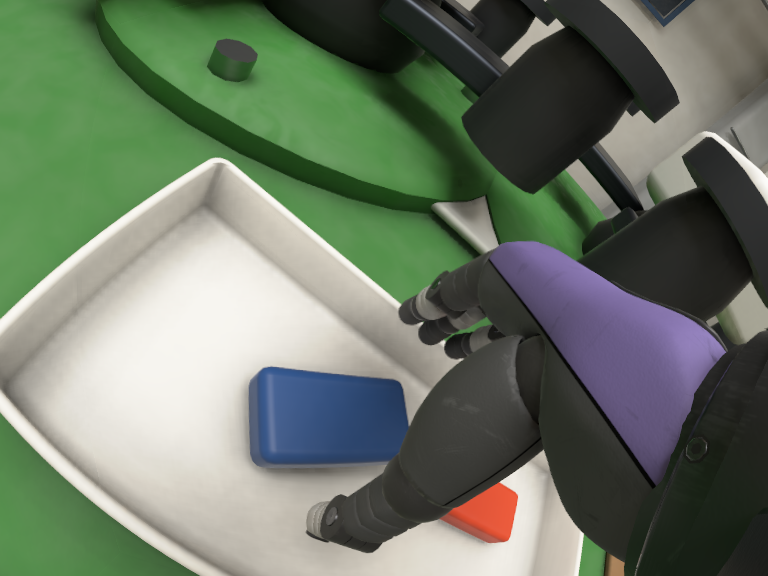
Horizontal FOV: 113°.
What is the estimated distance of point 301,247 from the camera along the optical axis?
0.229 m

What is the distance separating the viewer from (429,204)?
387 mm

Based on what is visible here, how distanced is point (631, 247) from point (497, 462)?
26.6cm

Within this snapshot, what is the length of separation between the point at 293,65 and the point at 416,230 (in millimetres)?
211

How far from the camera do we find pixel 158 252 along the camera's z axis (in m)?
0.203

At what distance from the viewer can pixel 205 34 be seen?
0.290 m

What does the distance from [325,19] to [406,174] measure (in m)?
0.216

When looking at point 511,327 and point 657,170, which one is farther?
point 657,170

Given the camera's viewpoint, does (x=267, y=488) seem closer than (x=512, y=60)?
Yes

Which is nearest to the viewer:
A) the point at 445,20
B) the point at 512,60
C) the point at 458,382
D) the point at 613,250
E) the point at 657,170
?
the point at 458,382

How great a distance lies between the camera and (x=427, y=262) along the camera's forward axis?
1.182 feet

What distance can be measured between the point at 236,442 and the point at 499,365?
15.4 centimetres

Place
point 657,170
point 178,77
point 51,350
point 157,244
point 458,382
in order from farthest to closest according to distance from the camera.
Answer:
1. point 657,170
2. point 178,77
3. point 157,244
4. point 51,350
5. point 458,382

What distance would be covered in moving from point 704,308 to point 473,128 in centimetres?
25.2

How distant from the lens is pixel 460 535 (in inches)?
8.75

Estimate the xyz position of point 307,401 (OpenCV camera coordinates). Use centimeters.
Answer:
(-3.8, 5.6, 18.5)

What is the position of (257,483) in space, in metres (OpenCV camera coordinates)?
(-0.064, 0.099, 0.174)

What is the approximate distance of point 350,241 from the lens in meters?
0.314

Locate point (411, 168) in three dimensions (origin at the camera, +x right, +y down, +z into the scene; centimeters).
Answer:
(2.6, -11.5, 36.4)

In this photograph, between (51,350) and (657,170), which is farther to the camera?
(657,170)

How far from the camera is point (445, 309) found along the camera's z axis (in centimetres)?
16.7

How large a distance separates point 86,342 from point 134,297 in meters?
0.038

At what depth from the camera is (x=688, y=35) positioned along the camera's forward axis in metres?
1.958
